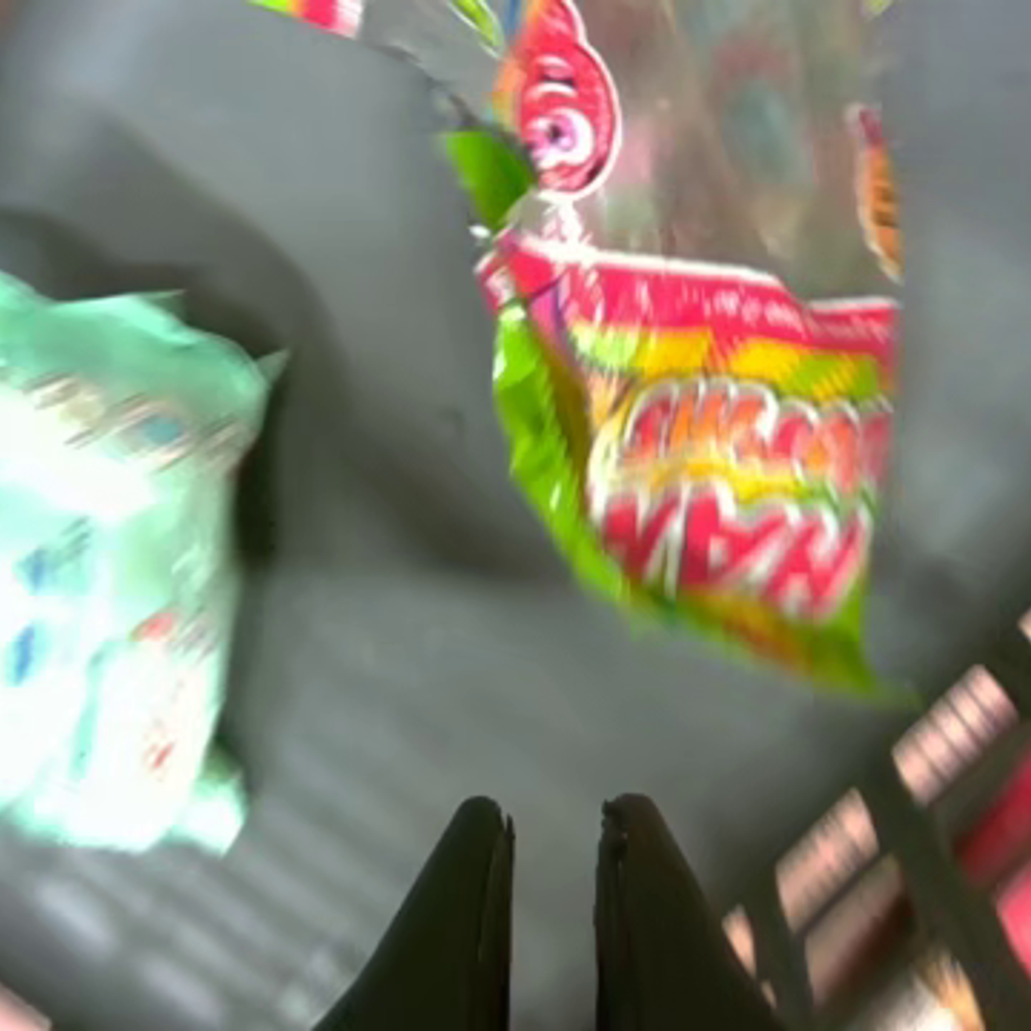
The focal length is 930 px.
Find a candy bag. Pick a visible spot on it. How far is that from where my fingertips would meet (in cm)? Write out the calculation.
Where the fingertips would meet: at (531, 847), depth ≈ 9.5 cm
Candy bag: at (44, 731), depth ≈ 18.4 cm
Ahead = object depth - fingertip depth = 18.4 - 9.5 = 8.9 cm
Right of the fingertips ≈ -9.8 cm
Down from the fingertips ≈ 0.9 cm
Distance = √(ahead² + right² + down²) = √(8.9² + (-9.8)² + 0.9²) = 13.3 cm
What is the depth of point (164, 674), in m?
0.19
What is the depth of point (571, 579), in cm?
20.9
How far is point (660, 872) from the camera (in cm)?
7.6
